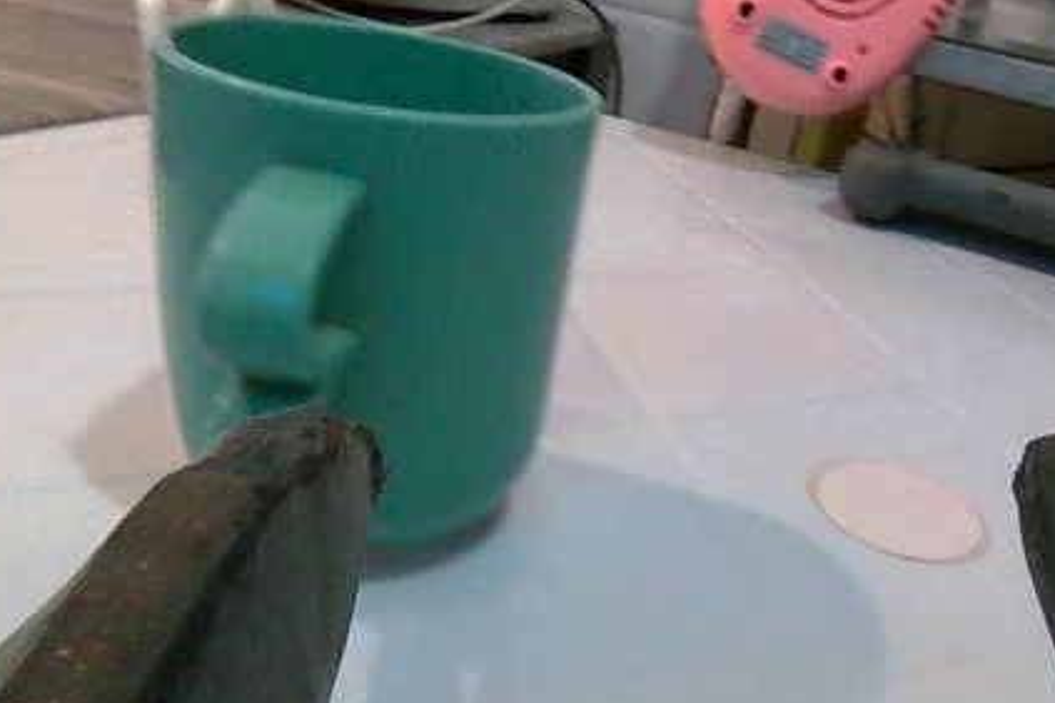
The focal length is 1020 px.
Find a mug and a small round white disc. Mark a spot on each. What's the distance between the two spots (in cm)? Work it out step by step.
Mug: at (365, 183), depth ≈ 15.6 cm
Small round white disc: at (899, 509), depth ≈ 27.2 cm
Offset in the image plane ≈ 12.7 cm
Depth offset = 27.2 − 15.6 = 11.6 cm
Straight-line distance = √(offset in the image plane² + depth offset²) = √(12.7² + 11.6²) = 17.2 cm
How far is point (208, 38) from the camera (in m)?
0.191
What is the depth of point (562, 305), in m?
0.202
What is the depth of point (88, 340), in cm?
27.2
